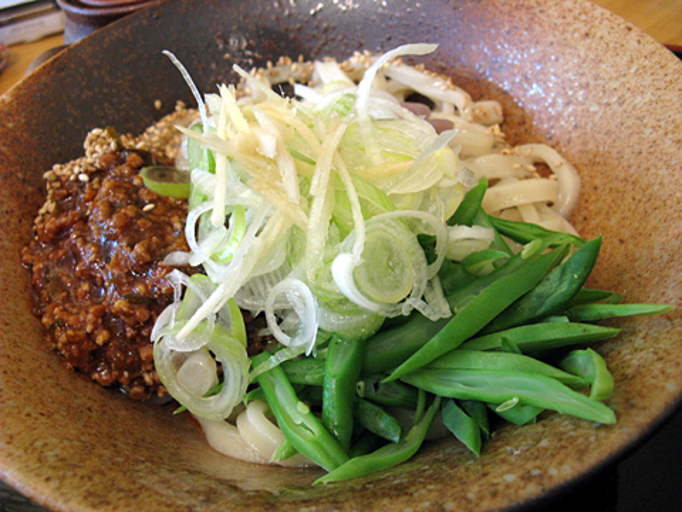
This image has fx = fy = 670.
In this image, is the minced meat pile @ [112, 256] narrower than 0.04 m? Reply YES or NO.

NO

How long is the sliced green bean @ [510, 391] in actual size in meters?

It comes to about 0.046 m.

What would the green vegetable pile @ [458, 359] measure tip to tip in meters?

About 0.098 m.

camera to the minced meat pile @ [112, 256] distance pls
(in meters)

That's 0.189 m.

